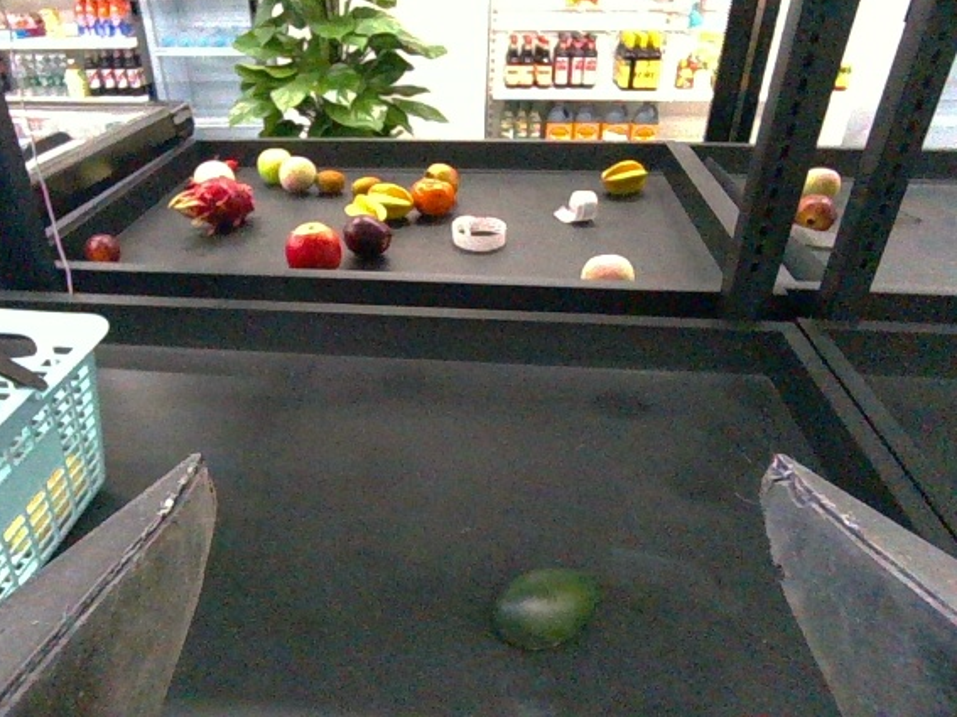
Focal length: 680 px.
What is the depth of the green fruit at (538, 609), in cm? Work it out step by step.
True size: about 7.8 cm
Opposite edges: (495, 609), (593, 609)
Size in the image = 593 - 495 = 98 px
Depth = focal length * true size / size in the image = 680 * 7.8 / 98 = 54.1 cm
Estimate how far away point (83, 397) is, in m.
0.620
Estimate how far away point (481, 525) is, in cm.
64.9
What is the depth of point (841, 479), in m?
0.672
